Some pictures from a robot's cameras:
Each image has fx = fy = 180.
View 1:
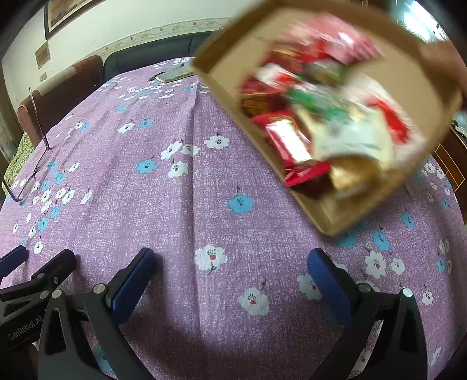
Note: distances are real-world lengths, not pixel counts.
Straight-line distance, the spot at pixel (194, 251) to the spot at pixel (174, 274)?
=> 0.021 meters
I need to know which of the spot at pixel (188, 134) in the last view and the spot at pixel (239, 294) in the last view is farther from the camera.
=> The spot at pixel (188, 134) in the last view
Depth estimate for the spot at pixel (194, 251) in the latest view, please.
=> 0.114 meters
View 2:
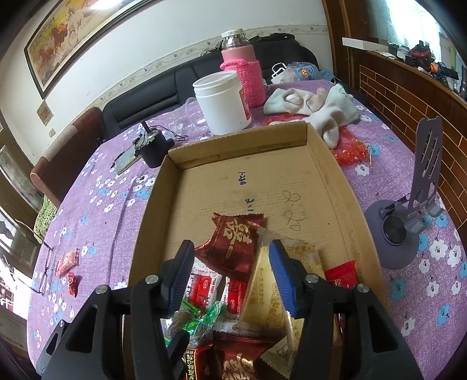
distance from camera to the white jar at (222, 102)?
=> 0.268 meters
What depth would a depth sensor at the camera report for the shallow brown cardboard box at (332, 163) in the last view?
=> 0.161 meters
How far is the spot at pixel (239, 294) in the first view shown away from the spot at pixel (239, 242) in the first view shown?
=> 0.035 meters
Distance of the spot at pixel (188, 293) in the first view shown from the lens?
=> 0.098 meters
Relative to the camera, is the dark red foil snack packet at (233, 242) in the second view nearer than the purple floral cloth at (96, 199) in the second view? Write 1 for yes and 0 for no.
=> 1
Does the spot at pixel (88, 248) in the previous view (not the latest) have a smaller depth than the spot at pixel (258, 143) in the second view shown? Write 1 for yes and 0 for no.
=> 1
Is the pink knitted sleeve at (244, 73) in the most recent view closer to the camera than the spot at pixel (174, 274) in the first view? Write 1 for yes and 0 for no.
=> 0
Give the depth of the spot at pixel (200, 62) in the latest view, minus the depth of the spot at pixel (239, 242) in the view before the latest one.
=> 0.930 meters
